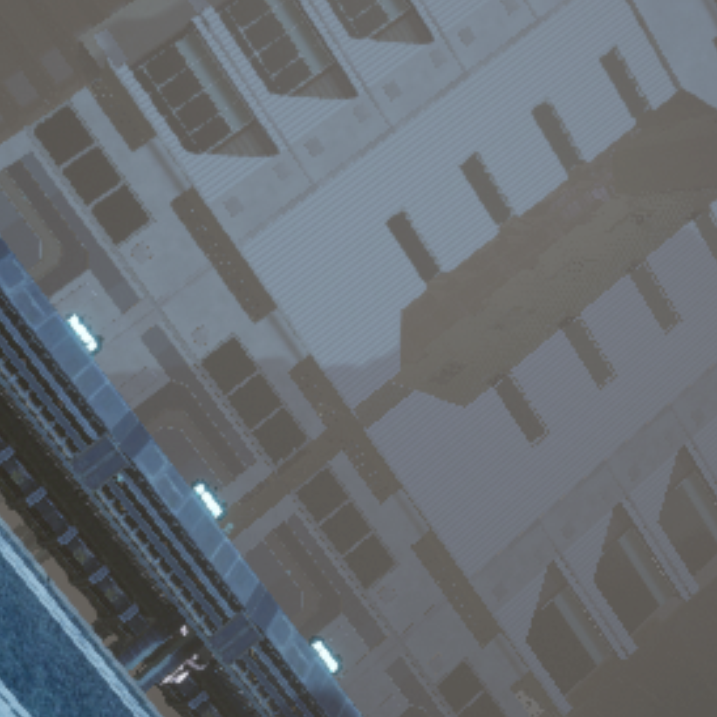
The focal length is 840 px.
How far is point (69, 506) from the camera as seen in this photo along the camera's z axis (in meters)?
20.8

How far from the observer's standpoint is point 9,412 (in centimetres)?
1986

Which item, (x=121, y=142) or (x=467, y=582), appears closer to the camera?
(x=121, y=142)

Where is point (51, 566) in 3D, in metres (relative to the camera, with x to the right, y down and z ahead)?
(-26.97, 17.86, 70.91)

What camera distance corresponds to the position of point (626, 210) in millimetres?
66605

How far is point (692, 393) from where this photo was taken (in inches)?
2377

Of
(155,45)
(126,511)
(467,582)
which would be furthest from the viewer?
(467,582)

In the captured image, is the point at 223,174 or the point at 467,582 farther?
the point at 467,582

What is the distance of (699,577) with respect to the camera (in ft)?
218

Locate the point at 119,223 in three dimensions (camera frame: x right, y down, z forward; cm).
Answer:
(-1350, -757, 4466)

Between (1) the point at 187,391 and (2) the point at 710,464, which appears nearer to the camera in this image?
(1) the point at 187,391

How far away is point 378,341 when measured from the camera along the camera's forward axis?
5136 centimetres

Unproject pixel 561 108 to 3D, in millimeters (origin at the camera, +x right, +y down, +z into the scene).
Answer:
(12332, -15978, 54243)

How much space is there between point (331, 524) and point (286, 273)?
50.7 ft

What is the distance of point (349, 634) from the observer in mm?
52923

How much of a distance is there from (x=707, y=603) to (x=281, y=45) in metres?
50.1

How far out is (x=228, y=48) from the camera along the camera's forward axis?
150 ft

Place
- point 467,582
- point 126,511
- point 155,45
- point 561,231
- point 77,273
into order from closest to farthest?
point 126,511
point 77,273
point 155,45
point 467,582
point 561,231

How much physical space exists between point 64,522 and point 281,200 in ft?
99.4

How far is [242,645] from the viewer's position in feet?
74.2

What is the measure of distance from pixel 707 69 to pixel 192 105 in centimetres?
3472

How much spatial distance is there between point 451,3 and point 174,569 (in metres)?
40.9

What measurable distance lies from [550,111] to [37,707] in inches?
2078
